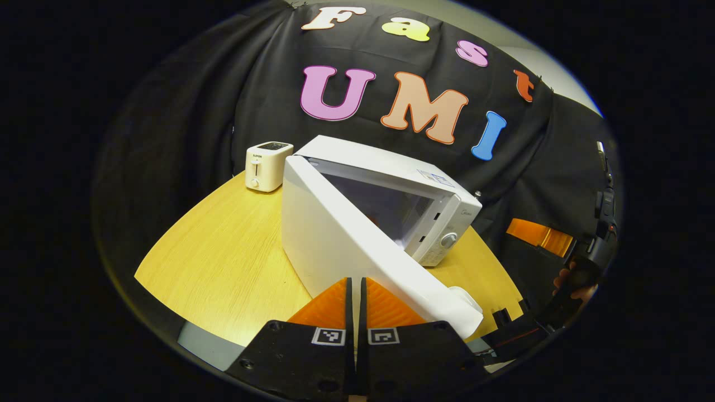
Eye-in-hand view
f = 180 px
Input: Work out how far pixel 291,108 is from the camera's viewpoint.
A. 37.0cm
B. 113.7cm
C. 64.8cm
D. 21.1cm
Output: C
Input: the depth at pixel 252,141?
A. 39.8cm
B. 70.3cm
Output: B
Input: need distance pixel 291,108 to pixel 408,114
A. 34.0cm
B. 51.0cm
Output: B
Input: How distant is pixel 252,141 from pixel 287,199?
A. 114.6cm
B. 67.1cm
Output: B
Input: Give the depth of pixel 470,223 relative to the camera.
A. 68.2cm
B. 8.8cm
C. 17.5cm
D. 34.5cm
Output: D
